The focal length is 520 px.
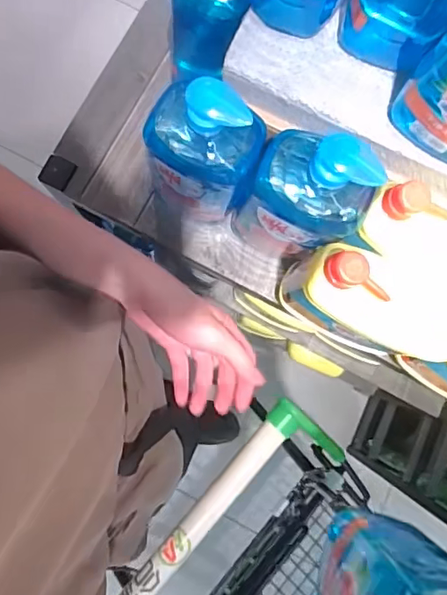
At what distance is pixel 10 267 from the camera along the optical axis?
0.356 m

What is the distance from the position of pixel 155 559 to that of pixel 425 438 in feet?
2.449

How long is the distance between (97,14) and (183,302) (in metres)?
1.591

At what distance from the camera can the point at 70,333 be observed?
16.11 inches

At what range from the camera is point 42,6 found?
160.7 centimetres

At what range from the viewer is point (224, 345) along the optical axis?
41.5 cm

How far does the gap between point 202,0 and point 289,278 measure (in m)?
0.320

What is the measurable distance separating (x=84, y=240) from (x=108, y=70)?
365mm

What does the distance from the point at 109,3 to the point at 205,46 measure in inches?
50.60

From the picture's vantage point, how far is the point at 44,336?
14.77 inches

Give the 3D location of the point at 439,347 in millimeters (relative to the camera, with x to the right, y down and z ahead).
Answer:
(190, 37, 489)

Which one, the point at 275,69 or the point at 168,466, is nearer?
the point at 275,69

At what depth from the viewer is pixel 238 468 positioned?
22.11 inches

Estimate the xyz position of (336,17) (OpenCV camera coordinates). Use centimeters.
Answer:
(10.7, -27.1, 46.5)

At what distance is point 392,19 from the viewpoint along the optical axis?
42.4cm

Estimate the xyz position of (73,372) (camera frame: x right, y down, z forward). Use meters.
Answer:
(-0.112, 0.051, 0.386)

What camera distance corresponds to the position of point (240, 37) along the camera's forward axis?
470mm

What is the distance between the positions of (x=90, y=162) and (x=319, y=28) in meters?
0.323

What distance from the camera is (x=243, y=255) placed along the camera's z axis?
652 mm
